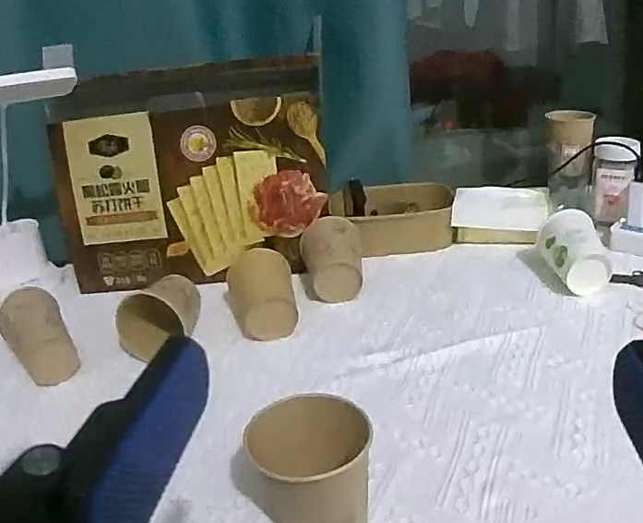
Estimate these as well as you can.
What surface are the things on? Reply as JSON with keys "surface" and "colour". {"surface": "cloth-covered table", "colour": "white"}
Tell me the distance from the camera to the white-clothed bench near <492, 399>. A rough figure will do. About 18 inches
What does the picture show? A gripper's blue and black jaws reach over a white-clothed table with several brown paper cups, a white cup and a cracker box on it.
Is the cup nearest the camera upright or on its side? It is upright.
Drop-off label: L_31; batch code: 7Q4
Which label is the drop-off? The label is L_31.
